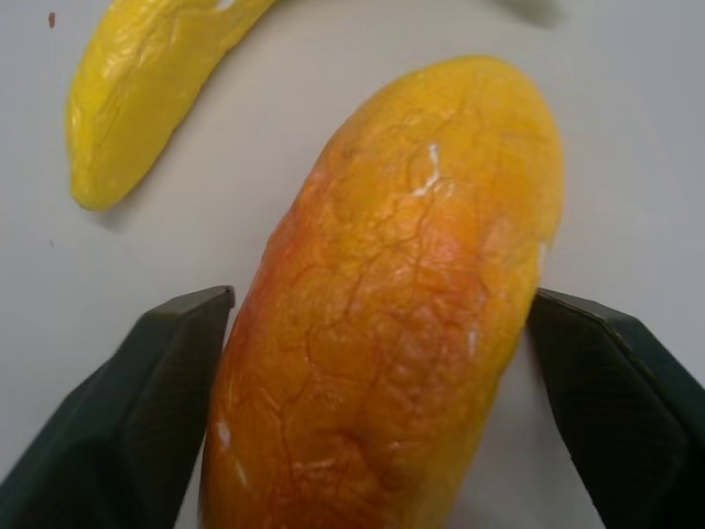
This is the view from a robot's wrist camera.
**Find the distance between the surface at 334,284 and the camera. Report lengths in metres.**
0.061 m

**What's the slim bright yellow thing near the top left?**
It looks like a banana, probably a fake one.

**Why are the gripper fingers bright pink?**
They aren't pink, the gripper fingers are black or very dark.

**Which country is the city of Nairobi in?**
Nairobi is in Kenya.

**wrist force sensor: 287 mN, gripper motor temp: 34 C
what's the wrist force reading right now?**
287 mN

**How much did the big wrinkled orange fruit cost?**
Can't tell its price from a photo.

